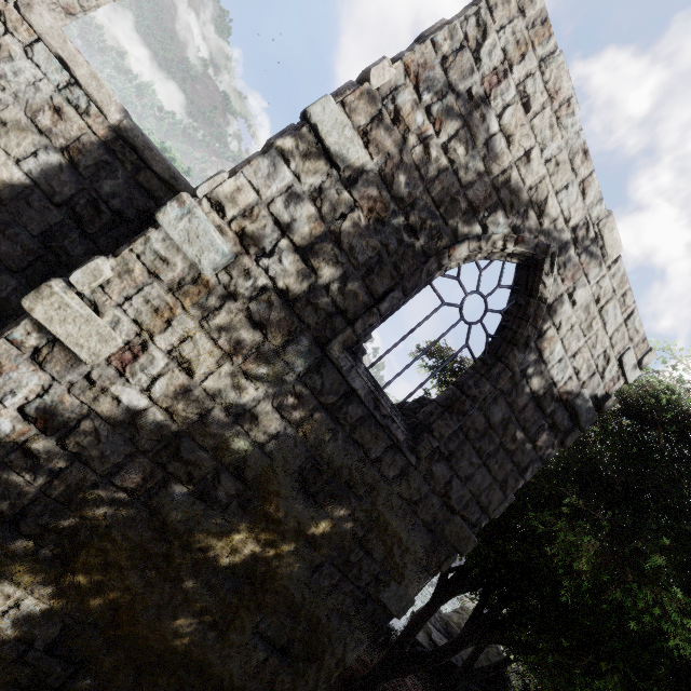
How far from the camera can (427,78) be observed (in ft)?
12.2

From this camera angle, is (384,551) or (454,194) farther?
(384,551)

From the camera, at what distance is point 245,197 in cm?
333

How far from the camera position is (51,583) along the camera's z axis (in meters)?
3.39

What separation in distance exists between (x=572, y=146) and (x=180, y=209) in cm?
493

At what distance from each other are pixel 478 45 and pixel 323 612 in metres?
7.19

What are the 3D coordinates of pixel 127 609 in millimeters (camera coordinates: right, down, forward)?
(-2337, 2835, 3711)

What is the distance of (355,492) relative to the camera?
14.6 feet

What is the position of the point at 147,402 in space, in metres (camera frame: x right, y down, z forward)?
(-1.94, 0.56, 3.38)

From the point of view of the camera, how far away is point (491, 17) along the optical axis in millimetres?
3834

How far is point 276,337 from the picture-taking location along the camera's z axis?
3703 mm

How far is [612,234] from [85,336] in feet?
22.3

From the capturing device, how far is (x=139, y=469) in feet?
11.4

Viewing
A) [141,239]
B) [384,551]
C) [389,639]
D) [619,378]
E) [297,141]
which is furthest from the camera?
[389,639]

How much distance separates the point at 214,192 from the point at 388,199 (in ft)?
5.95

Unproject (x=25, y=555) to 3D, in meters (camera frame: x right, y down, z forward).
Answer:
(-3.04, 1.99, 3.28)

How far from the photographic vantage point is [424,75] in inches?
146

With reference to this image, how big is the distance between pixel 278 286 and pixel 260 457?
1.92 m

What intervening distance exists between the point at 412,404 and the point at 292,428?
4.74 m

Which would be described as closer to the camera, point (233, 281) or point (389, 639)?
point (233, 281)

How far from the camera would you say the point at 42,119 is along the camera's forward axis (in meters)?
3.67

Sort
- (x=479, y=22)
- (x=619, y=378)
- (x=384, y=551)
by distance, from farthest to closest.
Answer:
(x=619, y=378) > (x=384, y=551) > (x=479, y=22)

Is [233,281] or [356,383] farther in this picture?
[356,383]
